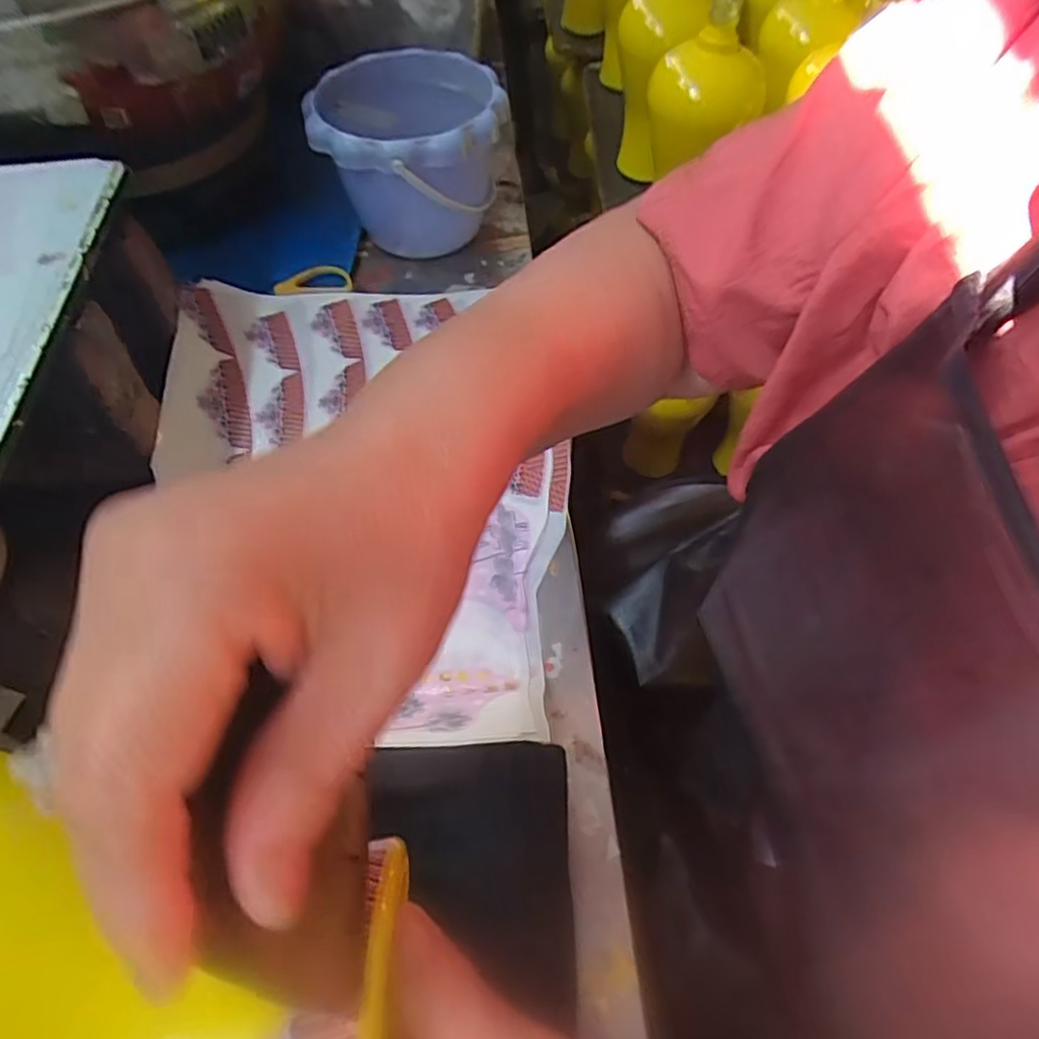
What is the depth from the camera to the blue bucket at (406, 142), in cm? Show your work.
Edges: (405, 48), (405, 258)
Actual span parallel to the image plane ≈ 17.5 cm
Span in the image = 258 - 48 = 210 px
Focal length ≈ 650 px
Depth = focal length × actual span / span in the image = 650 × 17.5 / 210 = 54.2 cm
